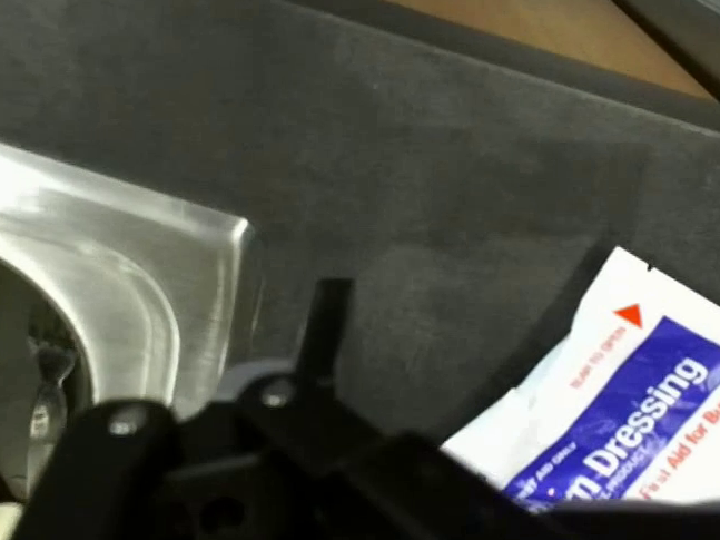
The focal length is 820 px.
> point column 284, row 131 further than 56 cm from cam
no
